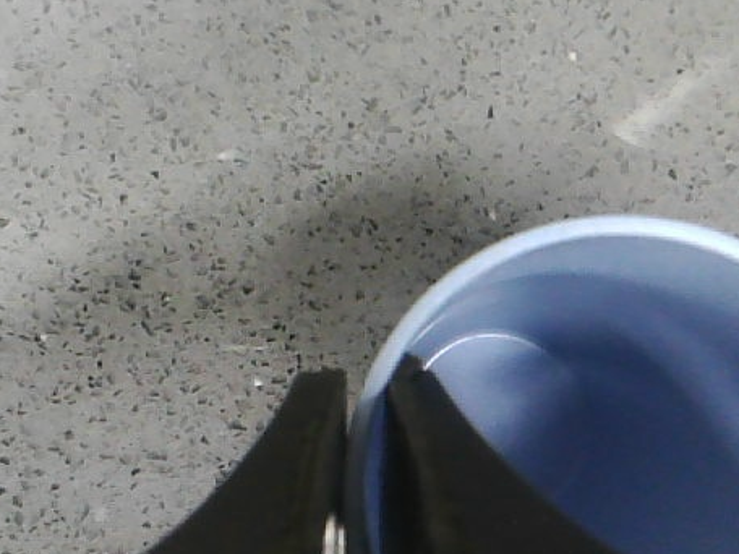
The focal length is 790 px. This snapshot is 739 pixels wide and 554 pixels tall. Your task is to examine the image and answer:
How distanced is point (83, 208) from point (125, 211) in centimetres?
1.1

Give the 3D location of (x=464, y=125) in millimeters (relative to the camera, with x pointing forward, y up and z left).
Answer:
(219, 42, -26)

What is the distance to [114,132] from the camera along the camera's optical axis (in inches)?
8.30

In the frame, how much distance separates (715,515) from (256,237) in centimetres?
12.5

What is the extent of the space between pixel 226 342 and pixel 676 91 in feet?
0.470

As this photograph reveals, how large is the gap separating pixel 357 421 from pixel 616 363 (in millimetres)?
82

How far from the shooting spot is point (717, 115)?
0.737 feet

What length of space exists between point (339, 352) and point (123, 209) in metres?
0.068

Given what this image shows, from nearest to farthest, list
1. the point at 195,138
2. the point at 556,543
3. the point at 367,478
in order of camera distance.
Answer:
the point at 556,543 → the point at 367,478 → the point at 195,138

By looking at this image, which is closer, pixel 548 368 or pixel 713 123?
pixel 548 368

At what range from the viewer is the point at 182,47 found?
21.4 cm

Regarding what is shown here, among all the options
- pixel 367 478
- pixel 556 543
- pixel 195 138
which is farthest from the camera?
pixel 195 138

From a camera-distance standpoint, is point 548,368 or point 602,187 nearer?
point 548,368

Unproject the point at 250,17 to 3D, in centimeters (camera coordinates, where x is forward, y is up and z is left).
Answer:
(21.6, 7.2, 3.3)

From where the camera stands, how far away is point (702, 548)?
14.8cm

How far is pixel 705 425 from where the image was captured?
0.498ft

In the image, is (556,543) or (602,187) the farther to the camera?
(602,187)

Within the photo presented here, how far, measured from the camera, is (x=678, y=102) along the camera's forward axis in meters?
0.224

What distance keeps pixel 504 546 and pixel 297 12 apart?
176 millimetres

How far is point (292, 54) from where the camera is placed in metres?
0.216

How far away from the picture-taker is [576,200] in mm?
220

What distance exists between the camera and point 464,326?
0.185 metres

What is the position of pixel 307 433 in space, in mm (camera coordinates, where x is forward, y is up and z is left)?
(100, -19, 8)
